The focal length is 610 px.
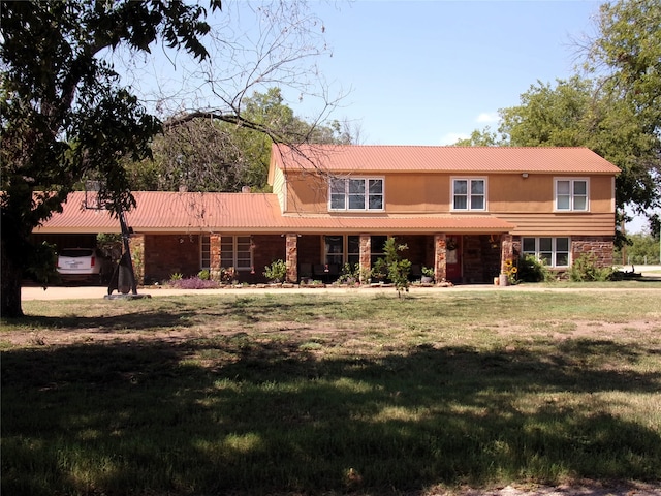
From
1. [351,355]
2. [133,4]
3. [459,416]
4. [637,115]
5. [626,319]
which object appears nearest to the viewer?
[459,416]

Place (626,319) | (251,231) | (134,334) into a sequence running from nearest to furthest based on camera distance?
(134,334) → (626,319) → (251,231)

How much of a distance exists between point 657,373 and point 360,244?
1784cm

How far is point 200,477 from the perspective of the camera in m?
3.90

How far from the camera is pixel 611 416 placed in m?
5.25

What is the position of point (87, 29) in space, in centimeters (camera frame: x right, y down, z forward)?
(-304, -273, 759)

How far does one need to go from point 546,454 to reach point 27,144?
8.36m

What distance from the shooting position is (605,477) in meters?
4.14

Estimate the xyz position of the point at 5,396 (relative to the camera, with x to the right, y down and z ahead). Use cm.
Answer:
(-312, 143, 583)

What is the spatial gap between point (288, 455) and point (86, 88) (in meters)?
5.64

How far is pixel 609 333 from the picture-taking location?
10.7m

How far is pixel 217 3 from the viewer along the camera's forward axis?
6.66 m

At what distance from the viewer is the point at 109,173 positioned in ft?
29.2

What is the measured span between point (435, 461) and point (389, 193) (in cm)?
2278

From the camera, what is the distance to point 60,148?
7.59m

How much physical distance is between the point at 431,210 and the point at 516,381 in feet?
67.2

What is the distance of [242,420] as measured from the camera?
5.09 meters

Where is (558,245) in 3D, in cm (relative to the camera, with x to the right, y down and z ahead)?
(1052, -12, 2802)

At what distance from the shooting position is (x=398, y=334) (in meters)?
10.5

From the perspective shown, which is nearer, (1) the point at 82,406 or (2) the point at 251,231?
(1) the point at 82,406

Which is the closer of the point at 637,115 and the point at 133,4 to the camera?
the point at 133,4

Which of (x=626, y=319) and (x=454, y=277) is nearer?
(x=626, y=319)

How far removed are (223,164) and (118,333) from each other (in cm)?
488
